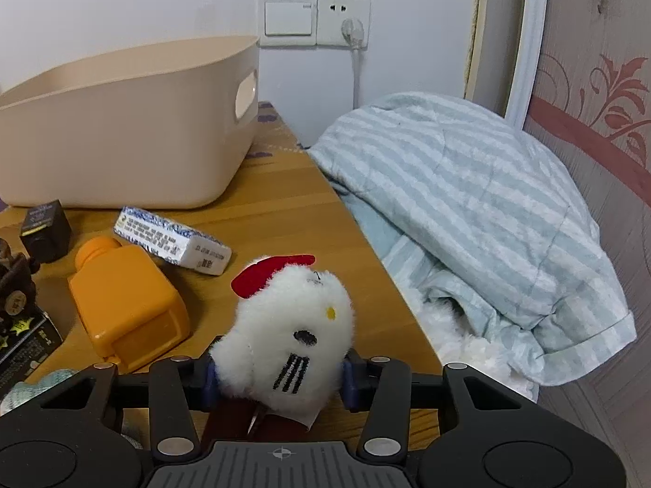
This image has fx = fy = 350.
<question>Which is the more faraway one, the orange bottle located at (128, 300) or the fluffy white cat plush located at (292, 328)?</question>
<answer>orange bottle</answer>
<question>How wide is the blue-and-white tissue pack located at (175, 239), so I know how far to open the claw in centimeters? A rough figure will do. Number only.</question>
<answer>2</answer>
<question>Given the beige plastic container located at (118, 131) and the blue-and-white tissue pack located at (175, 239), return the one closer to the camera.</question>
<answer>blue-and-white tissue pack</answer>
